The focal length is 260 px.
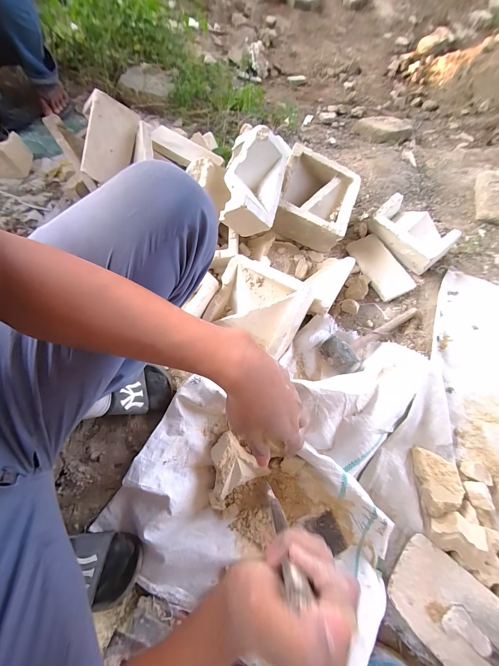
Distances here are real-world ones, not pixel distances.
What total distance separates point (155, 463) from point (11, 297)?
0.405m

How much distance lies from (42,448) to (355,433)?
526mm

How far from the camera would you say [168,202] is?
263mm

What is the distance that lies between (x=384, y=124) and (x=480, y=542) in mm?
1603

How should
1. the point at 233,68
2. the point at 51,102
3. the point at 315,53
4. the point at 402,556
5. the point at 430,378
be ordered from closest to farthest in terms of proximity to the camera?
the point at 402,556 < the point at 430,378 < the point at 51,102 < the point at 233,68 < the point at 315,53

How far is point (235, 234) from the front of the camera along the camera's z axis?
66.2 centimetres

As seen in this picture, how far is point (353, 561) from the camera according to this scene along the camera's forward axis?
49.4 cm

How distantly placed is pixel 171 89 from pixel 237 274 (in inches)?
33.16

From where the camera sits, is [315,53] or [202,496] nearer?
[202,496]

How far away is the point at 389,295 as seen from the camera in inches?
27.90

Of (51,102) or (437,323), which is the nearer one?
(437,323)

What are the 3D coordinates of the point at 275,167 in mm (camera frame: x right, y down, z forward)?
(62, -393, 618)

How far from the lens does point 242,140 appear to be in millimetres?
605

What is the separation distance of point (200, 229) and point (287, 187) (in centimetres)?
49.8

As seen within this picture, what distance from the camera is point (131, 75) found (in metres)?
0.923

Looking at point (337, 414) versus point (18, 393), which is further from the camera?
point (337, 414)

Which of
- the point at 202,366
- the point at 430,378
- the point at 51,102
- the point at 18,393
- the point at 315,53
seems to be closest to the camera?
the point at 202,366

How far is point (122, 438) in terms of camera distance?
22.76 inches

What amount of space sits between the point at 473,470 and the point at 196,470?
0.588 meters

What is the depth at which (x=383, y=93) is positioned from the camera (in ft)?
5.352

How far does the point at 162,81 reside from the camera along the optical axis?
0.924 m

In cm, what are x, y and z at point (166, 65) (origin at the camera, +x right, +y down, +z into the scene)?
(-29.9, -96.6, 94.1)

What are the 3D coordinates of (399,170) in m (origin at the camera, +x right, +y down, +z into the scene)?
(0.529, -0.570, 0.914)
